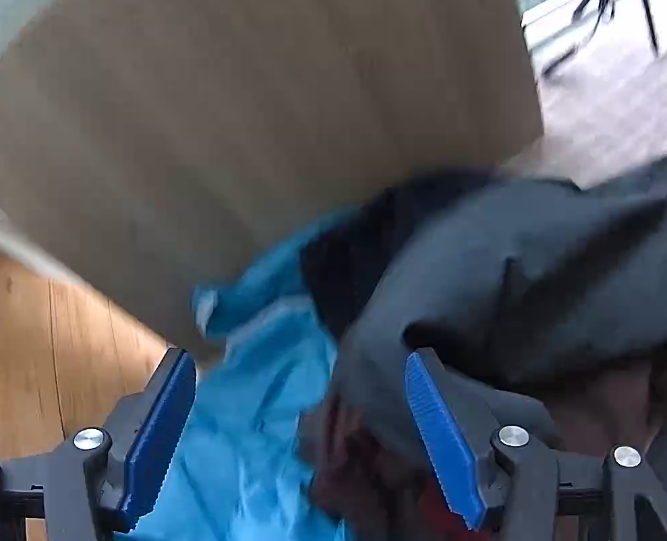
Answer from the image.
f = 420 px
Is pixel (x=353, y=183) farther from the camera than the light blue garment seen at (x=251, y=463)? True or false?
True
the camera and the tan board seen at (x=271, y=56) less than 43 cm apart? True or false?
True
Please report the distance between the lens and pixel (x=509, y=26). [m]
Approximately 0.362 m
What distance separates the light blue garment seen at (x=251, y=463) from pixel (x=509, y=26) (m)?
Approximately 0.508 m
